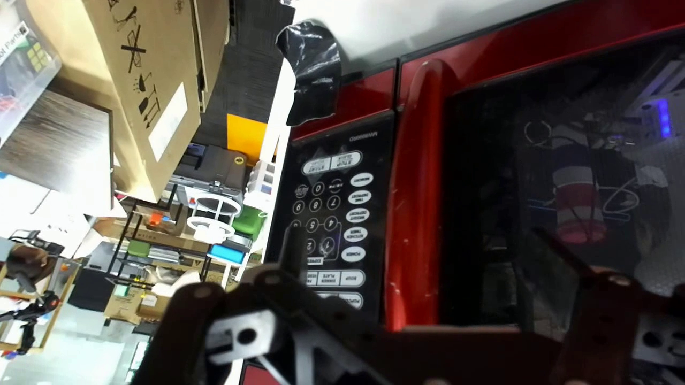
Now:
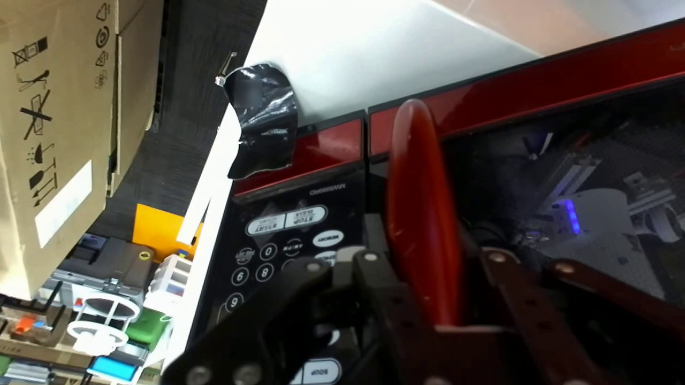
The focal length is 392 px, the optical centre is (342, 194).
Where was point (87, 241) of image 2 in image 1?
[191, 149]
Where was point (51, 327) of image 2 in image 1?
[175, 221]
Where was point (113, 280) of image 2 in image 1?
[216, 182]
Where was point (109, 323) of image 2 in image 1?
[218, 218]
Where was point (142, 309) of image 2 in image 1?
[243, 206]
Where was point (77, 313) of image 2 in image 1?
[192, 210]
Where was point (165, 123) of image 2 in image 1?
[241, 35]
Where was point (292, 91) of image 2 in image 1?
[335, 42]
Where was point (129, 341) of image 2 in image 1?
[236, 232]
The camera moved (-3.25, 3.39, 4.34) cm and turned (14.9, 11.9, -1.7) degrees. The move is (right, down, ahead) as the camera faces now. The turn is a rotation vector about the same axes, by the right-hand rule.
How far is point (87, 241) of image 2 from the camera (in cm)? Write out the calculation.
Same point in image 1: (191, 149)
Lens distortion: small
Without the rotation = (191, 149) rotated by (-14.9, -11.9, 1.7) degrees = (87, 246)
Parallax in y = 246 - 241 = 5 px, too small to triangulate
Depth by eye ≈ 202.4 cm
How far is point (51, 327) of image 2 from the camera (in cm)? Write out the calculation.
Same point in image 1: (175, 221)
Lens distortion: small
Without the rotation = (175, 221) rotated by (-14.9, -11.9, 1.7) degrees = (51, 331)
Parallax in y = 331 - 327 = 4 px, too small to triangulate
Depth by eye ≈ 189.1 cm
